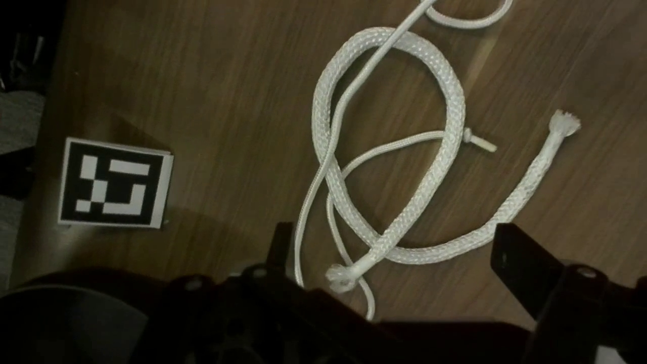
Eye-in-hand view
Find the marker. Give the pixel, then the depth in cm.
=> (112, 182), 28.0 centimeters
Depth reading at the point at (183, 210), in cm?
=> 30.8
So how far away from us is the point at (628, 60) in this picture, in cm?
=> 29.4
